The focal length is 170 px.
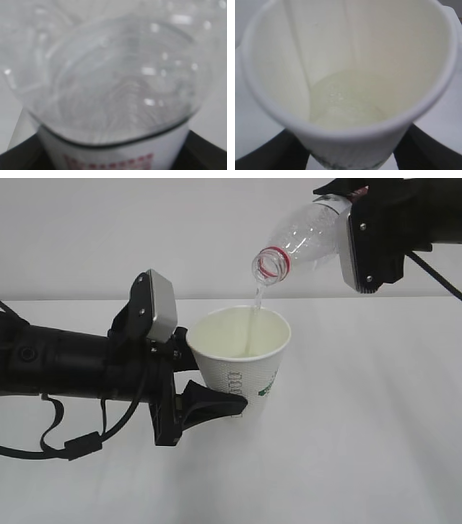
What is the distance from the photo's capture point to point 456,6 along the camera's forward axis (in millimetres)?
621

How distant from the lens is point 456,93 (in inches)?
12.53

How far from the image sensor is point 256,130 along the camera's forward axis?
0.289 meters

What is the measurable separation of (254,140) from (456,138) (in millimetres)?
307

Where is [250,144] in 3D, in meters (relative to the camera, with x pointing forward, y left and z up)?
(0.272, 0.152, -0.100)

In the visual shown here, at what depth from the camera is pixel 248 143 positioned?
27.3cm

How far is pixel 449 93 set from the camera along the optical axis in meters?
0.317

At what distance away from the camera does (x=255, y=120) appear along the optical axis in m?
0.304

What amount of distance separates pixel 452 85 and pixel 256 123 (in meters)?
0.358

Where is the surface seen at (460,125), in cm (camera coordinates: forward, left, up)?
(27.3, -17.4, -7.2)

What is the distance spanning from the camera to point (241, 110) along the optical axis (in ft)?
1.049

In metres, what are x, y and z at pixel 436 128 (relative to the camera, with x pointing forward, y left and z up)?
(0.273, -0.135, -0.076)

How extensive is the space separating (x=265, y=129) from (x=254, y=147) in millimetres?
31

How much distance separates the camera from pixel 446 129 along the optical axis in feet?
0.885

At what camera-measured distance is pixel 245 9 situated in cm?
54.2
